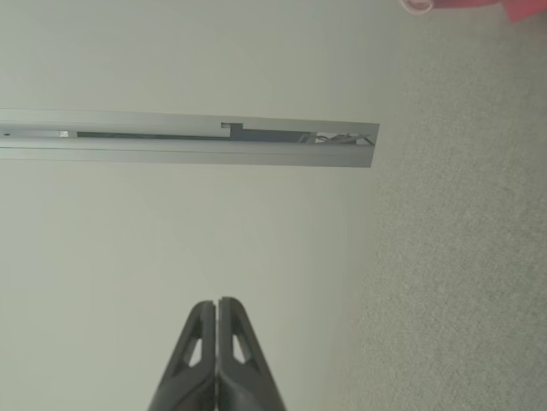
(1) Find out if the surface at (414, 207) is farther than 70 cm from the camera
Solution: No.
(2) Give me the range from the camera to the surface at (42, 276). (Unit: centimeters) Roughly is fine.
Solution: 69
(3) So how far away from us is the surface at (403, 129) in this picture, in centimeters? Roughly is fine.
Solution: 36
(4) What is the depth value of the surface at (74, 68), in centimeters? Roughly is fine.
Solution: 62
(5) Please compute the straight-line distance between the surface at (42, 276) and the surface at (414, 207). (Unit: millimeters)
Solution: 653
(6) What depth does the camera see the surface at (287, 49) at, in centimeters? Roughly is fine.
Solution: 65
